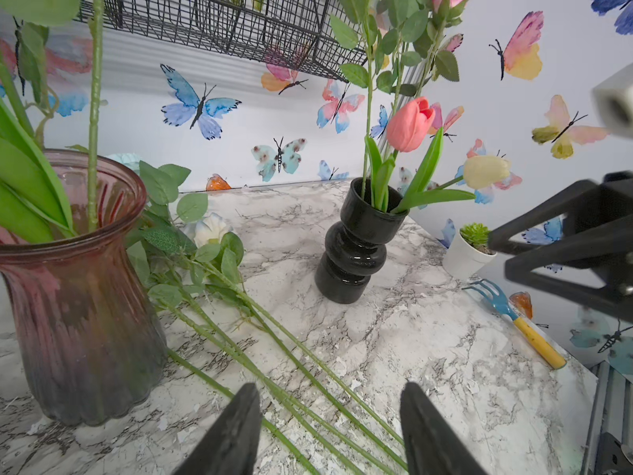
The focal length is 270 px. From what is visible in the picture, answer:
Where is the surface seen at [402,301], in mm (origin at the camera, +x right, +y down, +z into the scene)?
(167, 116, 501)

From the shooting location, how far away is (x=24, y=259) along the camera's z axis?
13.9 cm

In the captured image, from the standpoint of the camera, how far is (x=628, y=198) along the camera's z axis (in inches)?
6.30

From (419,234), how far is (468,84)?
0.371 m

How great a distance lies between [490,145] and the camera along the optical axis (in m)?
0.651

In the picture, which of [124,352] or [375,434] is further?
[375,434]

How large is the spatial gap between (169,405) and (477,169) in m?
0.399

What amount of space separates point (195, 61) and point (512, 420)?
730mm

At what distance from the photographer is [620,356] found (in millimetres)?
533

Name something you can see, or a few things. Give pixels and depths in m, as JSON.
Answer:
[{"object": "black vase", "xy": [353, 254], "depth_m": 0.400}]

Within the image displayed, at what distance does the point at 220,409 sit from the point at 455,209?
71.8cm

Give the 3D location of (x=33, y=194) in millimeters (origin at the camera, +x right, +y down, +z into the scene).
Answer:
(-167, -23, 163)

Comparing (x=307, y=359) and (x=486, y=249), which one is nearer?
(x=307, y=359)

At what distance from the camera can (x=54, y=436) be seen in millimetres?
244

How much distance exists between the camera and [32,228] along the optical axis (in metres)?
0.172

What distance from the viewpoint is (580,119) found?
52.2cm

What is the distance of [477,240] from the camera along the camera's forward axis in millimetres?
570

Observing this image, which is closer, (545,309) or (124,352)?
(124,352)
